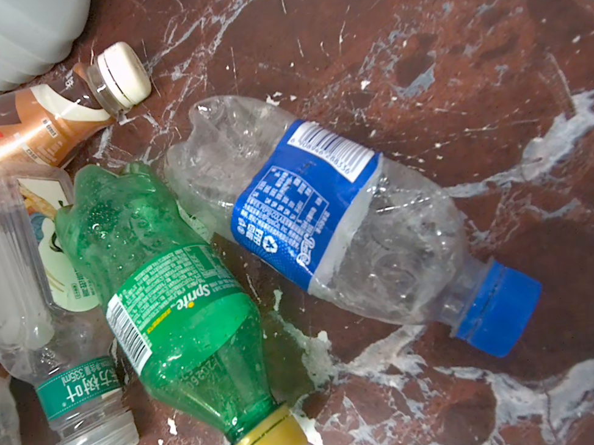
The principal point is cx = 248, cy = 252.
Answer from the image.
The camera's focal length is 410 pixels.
**in camera coordinates (x right, y down, z forward), what is the position of the blue label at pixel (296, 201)? use inches.**
[0.9, -0.9, 6.5]

